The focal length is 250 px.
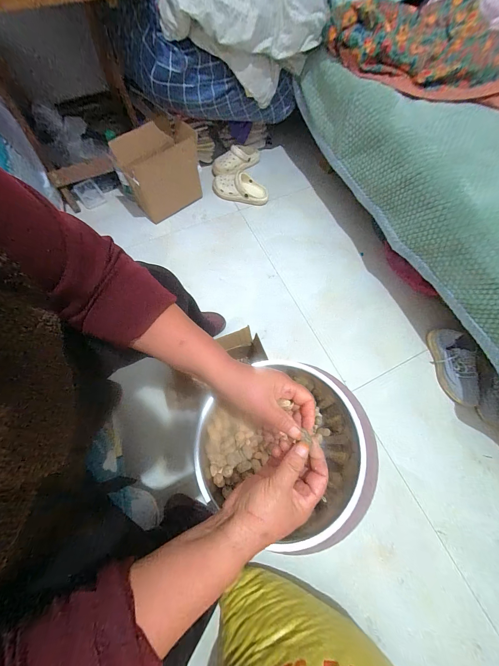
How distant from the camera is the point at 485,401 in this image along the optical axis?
774 millimetres

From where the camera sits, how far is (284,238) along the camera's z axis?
3.224 feet

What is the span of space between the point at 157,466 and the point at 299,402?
561mm

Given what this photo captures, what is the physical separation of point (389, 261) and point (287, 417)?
848 millimetres

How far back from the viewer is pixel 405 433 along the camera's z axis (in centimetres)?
77.5

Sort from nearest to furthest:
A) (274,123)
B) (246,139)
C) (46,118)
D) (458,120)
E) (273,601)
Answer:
1. (273,601)
2. (458,120)
3. (46,118)
4. (274,123)
5. (246,139)

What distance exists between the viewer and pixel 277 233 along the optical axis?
3.251 feet

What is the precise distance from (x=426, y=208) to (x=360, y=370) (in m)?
0.491

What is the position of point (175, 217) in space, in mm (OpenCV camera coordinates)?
(-292, -452, 995)

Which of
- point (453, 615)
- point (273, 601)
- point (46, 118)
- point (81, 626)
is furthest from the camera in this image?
point (46, 118)

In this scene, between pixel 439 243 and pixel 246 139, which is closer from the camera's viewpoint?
pixel 439 243

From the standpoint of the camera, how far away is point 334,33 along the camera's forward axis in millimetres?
673

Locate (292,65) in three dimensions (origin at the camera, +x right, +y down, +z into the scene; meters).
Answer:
(0.134, -0.834, 0.790)

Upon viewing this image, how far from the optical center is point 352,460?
18.38 inches

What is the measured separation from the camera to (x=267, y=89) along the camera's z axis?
801mm

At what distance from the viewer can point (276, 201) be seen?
1025mm

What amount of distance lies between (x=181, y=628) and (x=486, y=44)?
133.0 centimetres

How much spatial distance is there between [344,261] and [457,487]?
78.7 centimetres

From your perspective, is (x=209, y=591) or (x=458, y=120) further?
(x=458, y=120)

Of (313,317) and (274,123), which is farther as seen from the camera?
(274,123)

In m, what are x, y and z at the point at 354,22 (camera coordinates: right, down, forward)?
(0.271, -0.805, 0.657)

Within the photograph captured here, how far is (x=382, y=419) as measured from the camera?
77.9 centimetres

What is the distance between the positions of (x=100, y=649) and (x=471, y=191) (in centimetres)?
95.5
